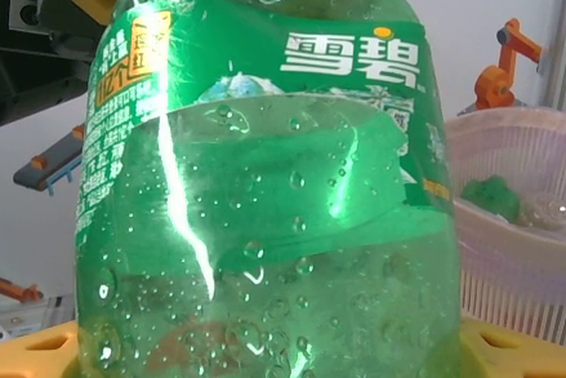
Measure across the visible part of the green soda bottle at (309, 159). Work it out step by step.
Actual size ≈ 5.2 cm
Edge pixels: (84, 165), (445, 156)
Apparent size = √((445 − 84)² + (165 − 156)²) = 361 px
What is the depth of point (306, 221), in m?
0.061
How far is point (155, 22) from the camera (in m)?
0.073
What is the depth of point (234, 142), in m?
0.064
